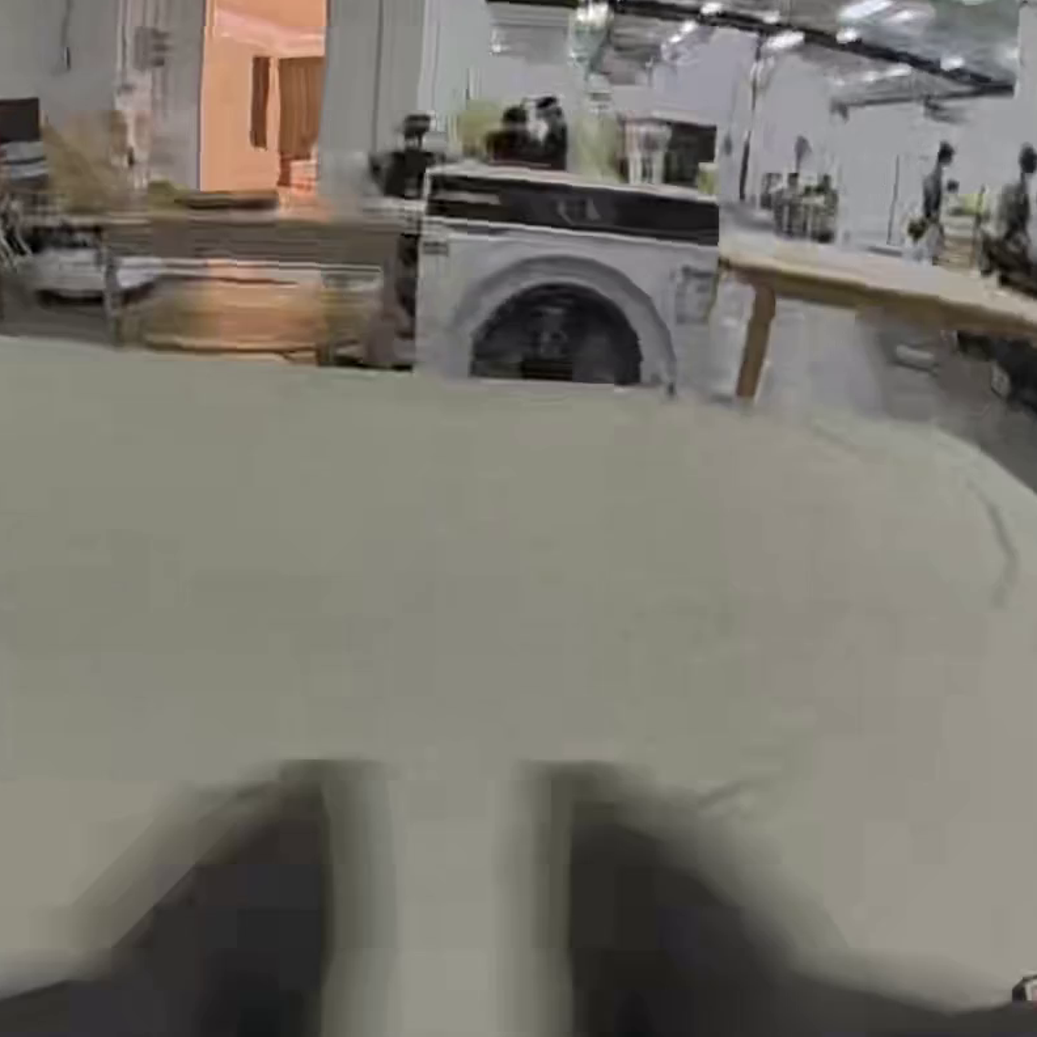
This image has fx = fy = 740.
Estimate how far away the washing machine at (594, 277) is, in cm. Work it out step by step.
Actual span ≈ 58.0 cm
Edges: (419, 266), (717, 285)
Span in the image = sqrt((717 - 419)^2 + (285 - 266)^2) = 299 px
Depth = focal length * actual span / span in the image = 740 * 58.0 / 299 = 143.5 cm
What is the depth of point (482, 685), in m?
0.45
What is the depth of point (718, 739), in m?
0.41
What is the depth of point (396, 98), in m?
5.80
